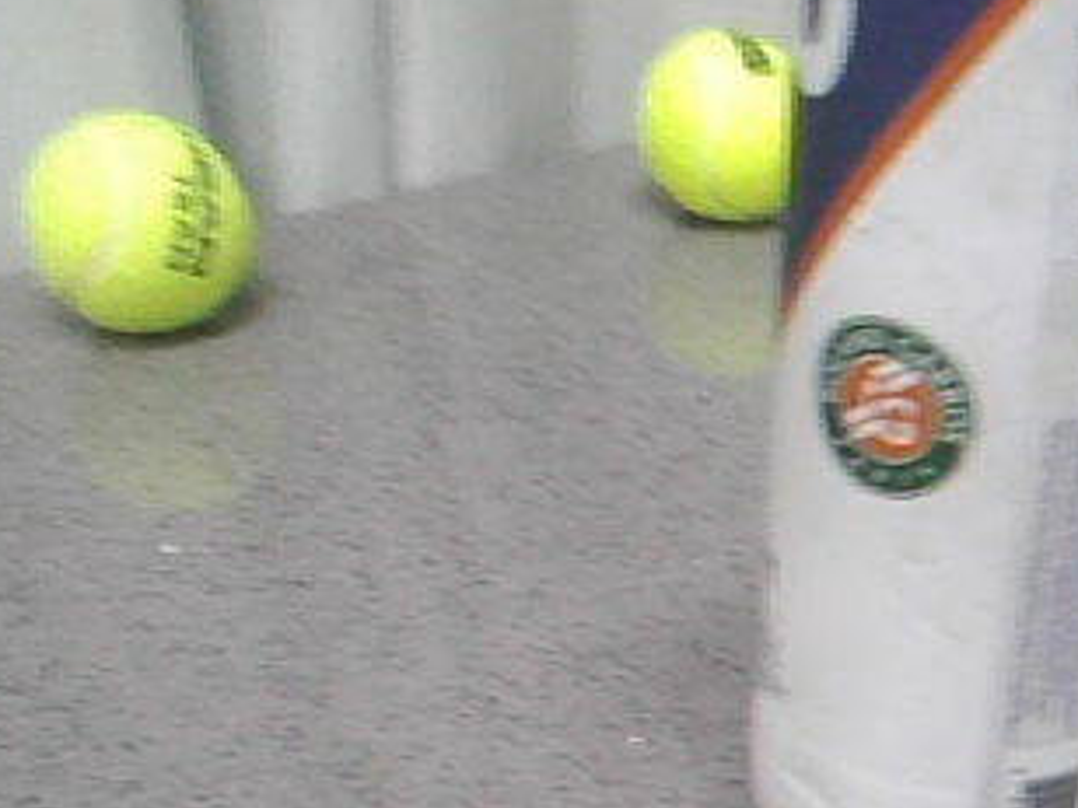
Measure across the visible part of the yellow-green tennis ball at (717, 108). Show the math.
Actual size ≈ 6.5 cm
Opposite edges: (717, 29), (717, 218)
Size in the image = 218 − 29 = 189 px
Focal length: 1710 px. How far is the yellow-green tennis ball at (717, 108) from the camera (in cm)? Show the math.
Depth = focal length × actual size / size in the image = 1710 × 6.5 / 189 = 58.8 cm
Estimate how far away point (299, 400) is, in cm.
51.2
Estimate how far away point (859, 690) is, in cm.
29.6
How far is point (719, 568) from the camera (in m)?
0.441
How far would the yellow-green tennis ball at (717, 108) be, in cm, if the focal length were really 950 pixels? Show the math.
Depth = focal length × actual size / size in the image = 950 × 6.5 / 189 = 32.7 cm
